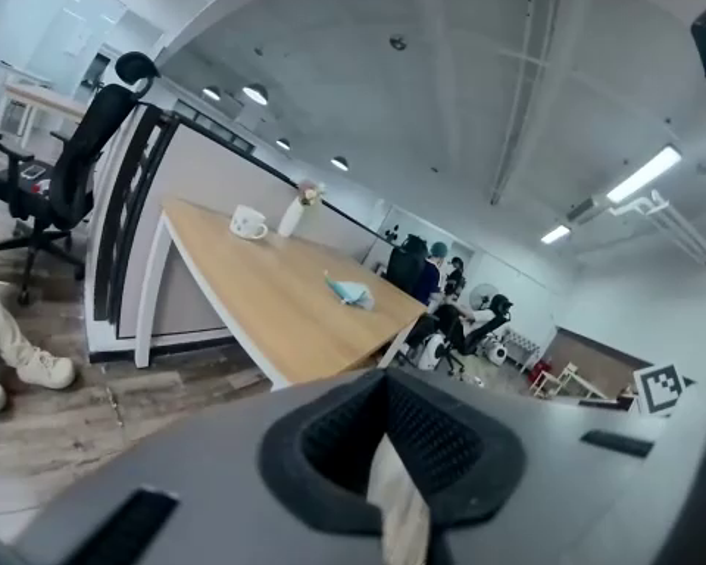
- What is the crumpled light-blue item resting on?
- It is resting on the wooden table.
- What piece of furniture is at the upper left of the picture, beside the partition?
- A black office chair
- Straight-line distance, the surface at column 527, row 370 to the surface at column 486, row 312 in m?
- Roughly 3.23 m
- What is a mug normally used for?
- Drinking hot drinks
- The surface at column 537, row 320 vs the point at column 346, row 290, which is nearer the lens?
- The point at column 346, row 290
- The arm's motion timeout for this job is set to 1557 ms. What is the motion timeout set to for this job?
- 1557 ms
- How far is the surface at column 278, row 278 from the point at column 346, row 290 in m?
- Roughly 0.20 m
